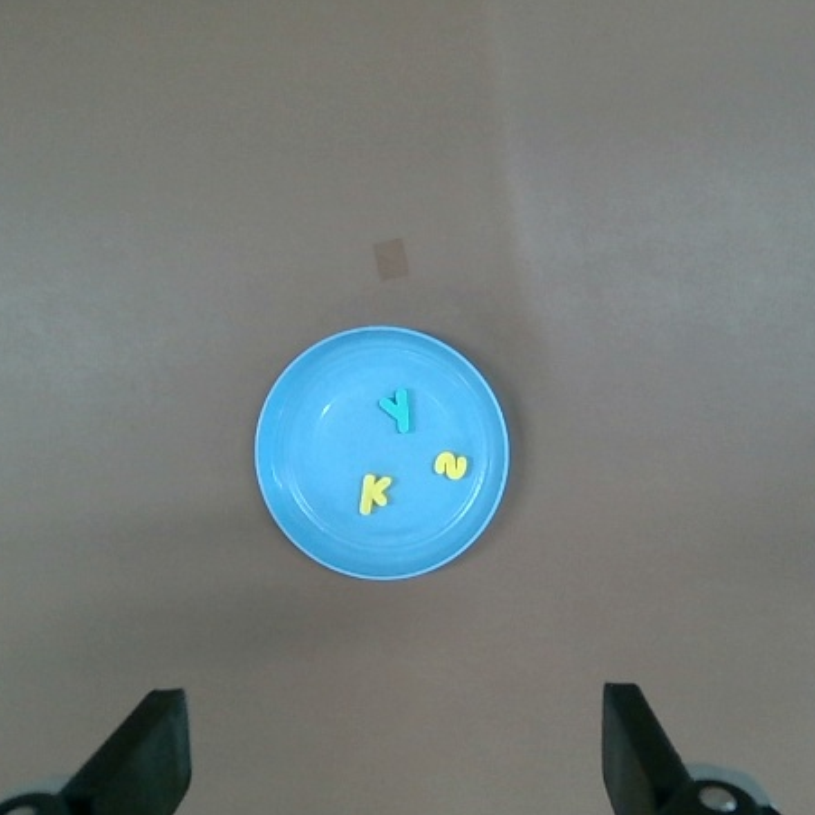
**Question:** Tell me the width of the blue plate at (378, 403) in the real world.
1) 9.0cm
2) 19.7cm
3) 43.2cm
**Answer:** 2)

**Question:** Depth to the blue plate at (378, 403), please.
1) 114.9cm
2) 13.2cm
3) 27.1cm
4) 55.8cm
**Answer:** 4)

